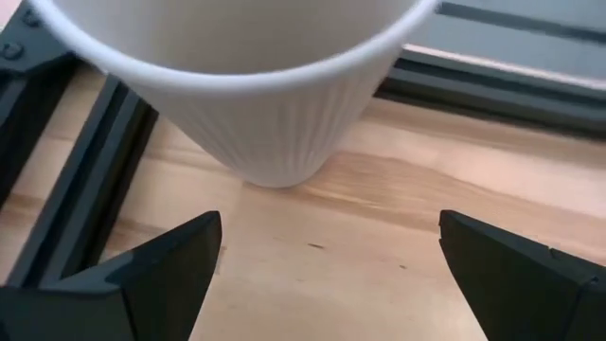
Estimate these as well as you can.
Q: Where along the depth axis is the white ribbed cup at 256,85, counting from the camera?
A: 2.2 inches
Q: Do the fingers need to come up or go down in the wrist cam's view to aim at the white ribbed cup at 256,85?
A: up
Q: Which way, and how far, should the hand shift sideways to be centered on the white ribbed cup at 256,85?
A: left: 0.7 inches
